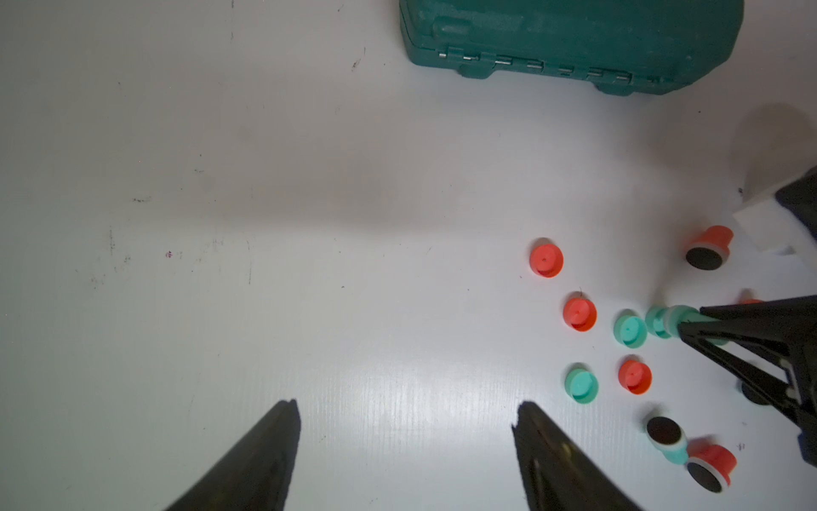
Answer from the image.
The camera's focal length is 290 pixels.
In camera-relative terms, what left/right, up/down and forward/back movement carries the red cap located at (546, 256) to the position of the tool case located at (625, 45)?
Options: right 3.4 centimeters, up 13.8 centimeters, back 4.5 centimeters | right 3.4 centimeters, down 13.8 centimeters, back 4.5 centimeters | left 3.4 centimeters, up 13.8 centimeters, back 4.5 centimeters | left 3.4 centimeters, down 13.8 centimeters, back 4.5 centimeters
right 3.4 centimeters, up 13.8 centimeters, back 4.5 centimeters
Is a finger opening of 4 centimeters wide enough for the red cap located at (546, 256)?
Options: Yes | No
Yes
